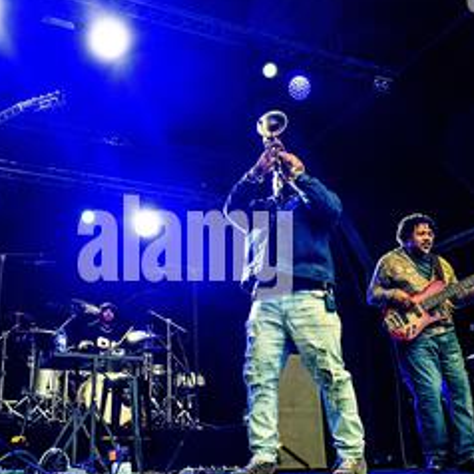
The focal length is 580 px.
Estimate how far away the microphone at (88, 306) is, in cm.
560.9
